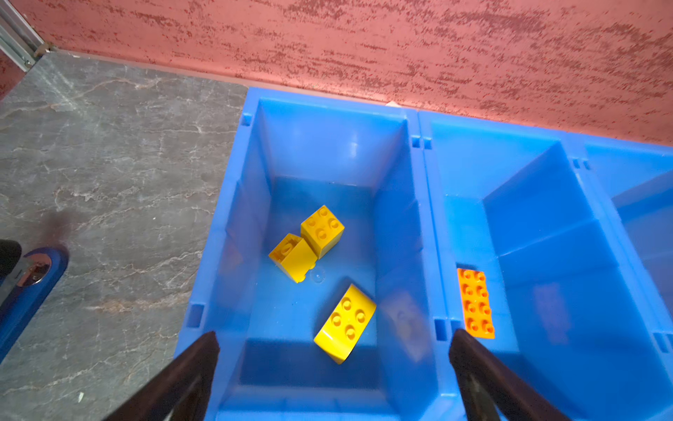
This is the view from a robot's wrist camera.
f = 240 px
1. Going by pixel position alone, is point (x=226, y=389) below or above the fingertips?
Below.
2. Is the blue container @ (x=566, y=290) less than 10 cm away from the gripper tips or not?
No.
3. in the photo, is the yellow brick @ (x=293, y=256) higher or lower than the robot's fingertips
Higher.
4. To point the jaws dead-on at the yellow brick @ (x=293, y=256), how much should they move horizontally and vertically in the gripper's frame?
3.7 cm to the left, 5.4 cm down.
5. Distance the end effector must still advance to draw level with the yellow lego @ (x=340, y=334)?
8.4 cm.
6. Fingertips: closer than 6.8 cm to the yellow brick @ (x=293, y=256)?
No.
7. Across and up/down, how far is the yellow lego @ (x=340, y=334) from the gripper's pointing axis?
0.8 cm to the right, 10.4 cm down.
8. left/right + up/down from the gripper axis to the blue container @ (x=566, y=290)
20.6 cm to the right, 6.5 cm down.
